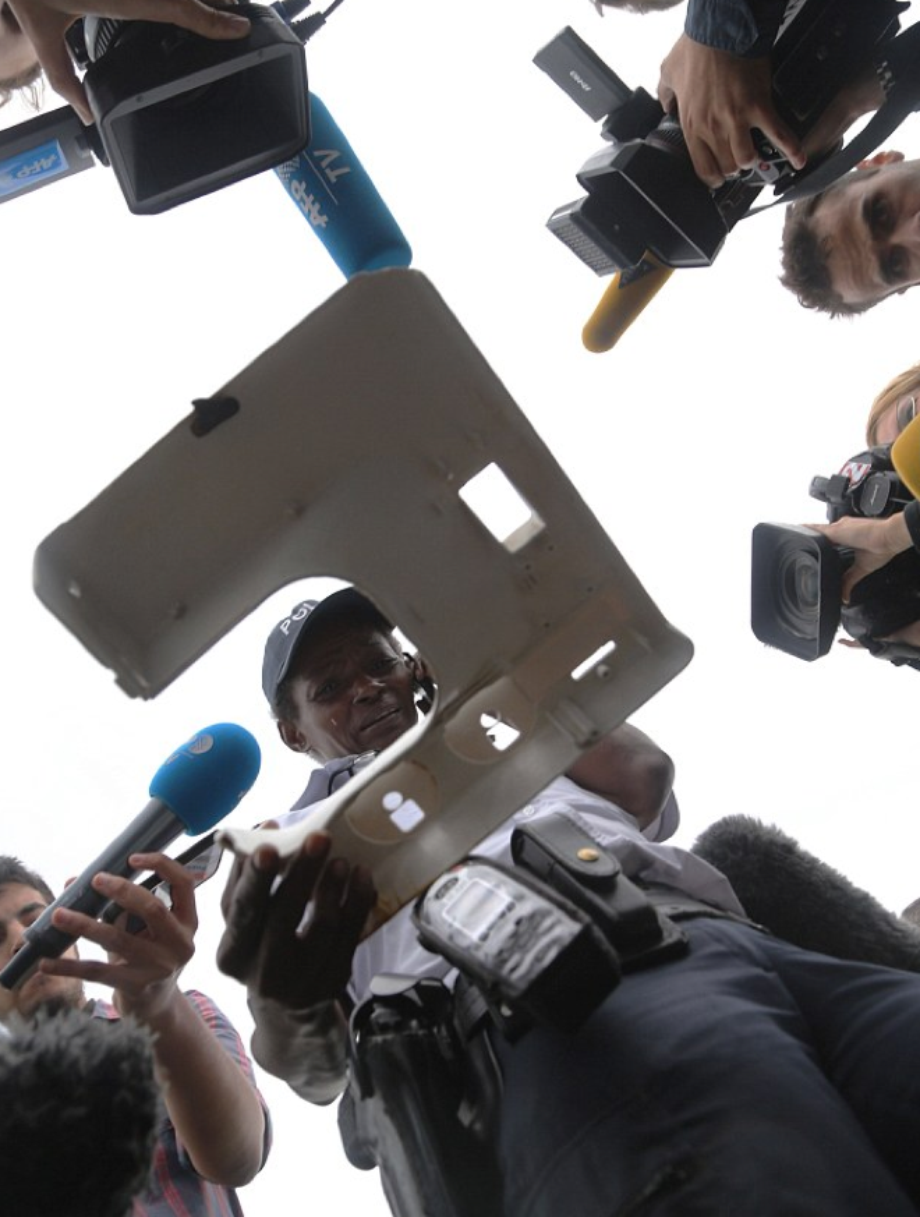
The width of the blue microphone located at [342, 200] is seven centimetres.
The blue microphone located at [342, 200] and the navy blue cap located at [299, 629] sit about sixty-eight centimetres from each other.
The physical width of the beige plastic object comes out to forty-six centimetres.
